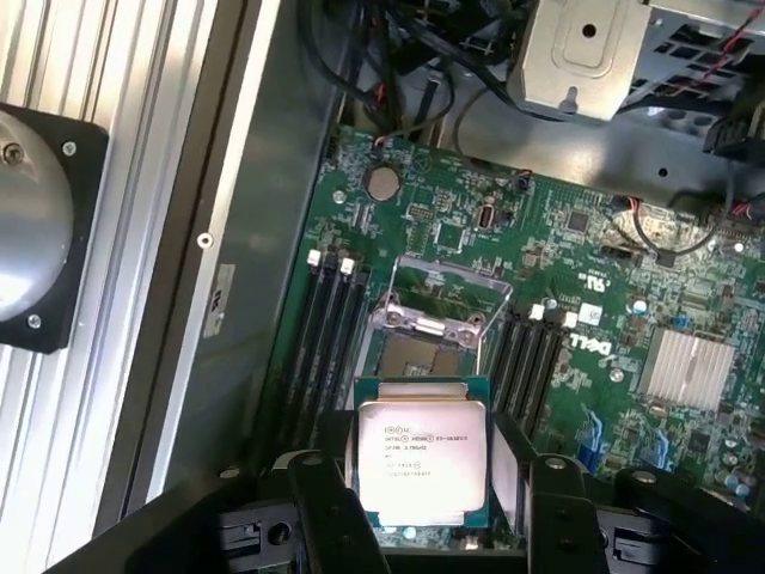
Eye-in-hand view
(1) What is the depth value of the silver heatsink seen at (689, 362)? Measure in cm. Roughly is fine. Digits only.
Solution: 28
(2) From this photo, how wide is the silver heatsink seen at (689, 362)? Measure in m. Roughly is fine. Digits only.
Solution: 0.05
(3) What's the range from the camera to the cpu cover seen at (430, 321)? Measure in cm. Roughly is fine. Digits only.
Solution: 28
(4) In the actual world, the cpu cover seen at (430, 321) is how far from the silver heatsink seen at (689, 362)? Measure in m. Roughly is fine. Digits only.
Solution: 0.15
